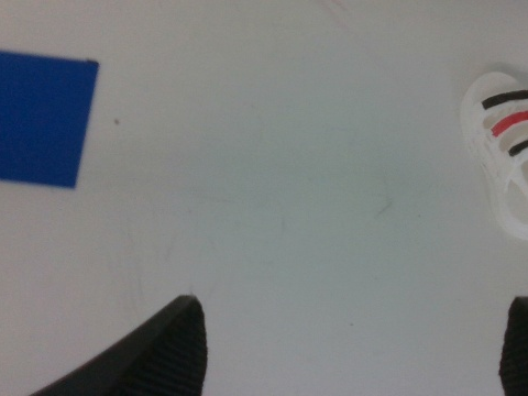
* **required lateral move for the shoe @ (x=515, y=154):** Right
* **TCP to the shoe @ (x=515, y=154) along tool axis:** 24 centimeters
